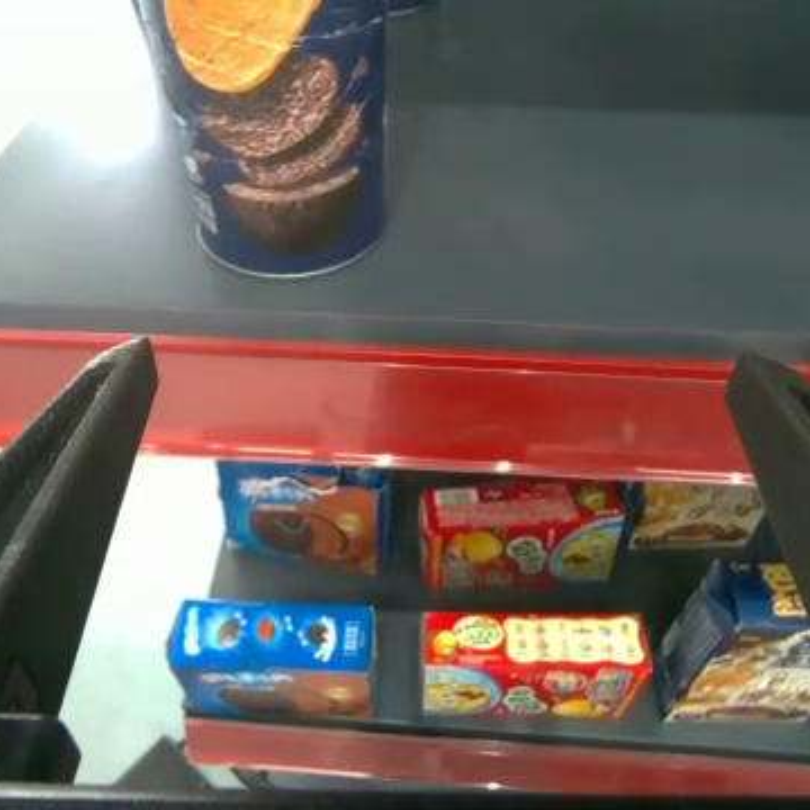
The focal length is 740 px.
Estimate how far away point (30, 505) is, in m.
0.09
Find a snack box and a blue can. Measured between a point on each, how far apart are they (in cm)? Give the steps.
Snack box: pixel (559, 664), depth ≈ 47.2 cm
Blue can: pixel (271, 66), depth ≈ 19.3 cm
Gap in the image plane ≈ 29.1 cm
Depth gap = 47.2 - 19.3 = 27.9 cm
Straight-line distance = √(gap in the image plane² + depth gap²) = √(29.1² + 27.9²) = 40.3 cm
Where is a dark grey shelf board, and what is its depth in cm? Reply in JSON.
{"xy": [705, 178], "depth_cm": 27.4}
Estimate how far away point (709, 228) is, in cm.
25.4
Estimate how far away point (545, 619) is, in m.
0.49
